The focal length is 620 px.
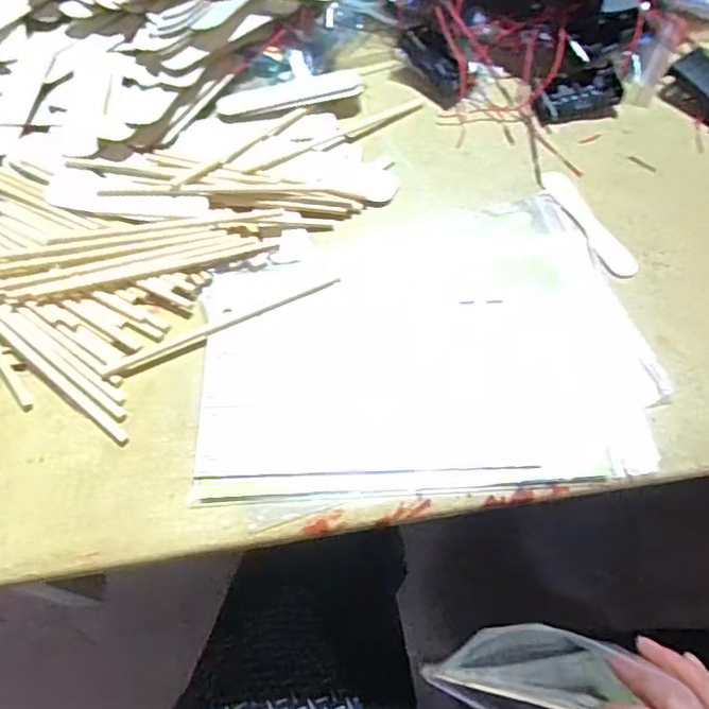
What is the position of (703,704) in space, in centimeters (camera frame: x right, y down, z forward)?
(17.6, 17.6, 31.4)

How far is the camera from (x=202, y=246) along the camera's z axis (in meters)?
0.392

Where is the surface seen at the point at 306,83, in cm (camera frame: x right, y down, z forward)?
(-3.6, -20.3, 46.5)

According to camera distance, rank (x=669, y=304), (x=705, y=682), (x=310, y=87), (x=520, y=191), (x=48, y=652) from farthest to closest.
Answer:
1. (x=48, y=652)
2. (x=310, y=87)
3. (x=520, y=191)
4. (x=669, y=304)
5. (x=705, y=682)

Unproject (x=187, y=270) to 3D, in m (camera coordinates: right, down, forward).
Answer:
(-0.104, -0.053, 0.388)

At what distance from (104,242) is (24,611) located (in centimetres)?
80.4

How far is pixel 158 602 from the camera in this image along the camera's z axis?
1.026 m

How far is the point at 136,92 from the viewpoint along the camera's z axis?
448 mm

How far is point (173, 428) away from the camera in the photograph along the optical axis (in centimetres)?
34.2

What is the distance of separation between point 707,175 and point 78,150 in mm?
431

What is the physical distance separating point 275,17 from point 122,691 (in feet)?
3.212

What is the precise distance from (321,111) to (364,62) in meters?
0.073

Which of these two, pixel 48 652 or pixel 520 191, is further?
pixel 48 652

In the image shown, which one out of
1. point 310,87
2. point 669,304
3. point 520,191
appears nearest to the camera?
point 669,304

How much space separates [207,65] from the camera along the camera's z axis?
0.447 metres

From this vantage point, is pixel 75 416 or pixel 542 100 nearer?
pixel 75 416

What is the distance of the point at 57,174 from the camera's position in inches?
16.35

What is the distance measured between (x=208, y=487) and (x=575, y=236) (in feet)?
0.882

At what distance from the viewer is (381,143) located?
1.454 ft

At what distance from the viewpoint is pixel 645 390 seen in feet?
1.132

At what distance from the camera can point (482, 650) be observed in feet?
1.137

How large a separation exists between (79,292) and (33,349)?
0.043 metres

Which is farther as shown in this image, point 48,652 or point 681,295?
point 48,652
